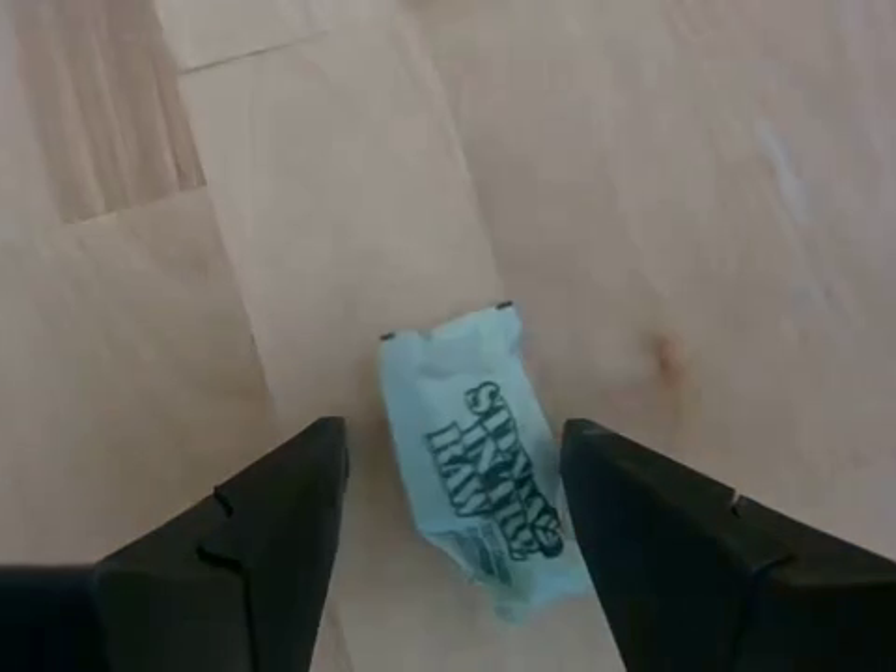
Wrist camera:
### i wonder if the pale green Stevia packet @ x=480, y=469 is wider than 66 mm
no

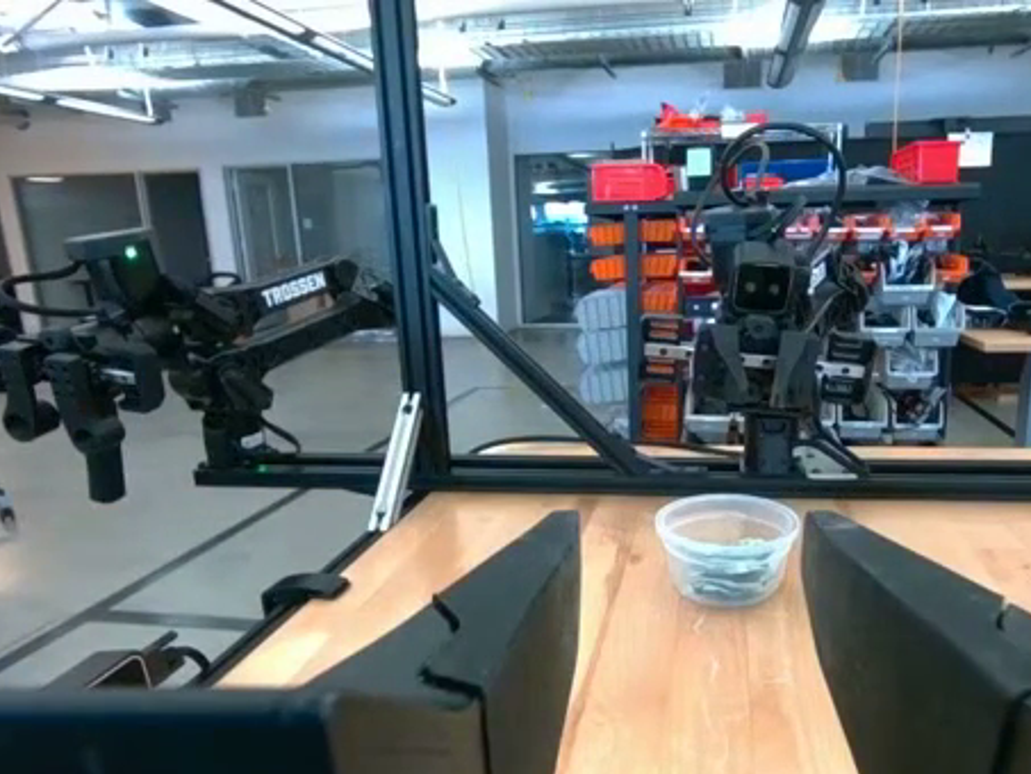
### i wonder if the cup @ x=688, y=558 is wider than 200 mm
no

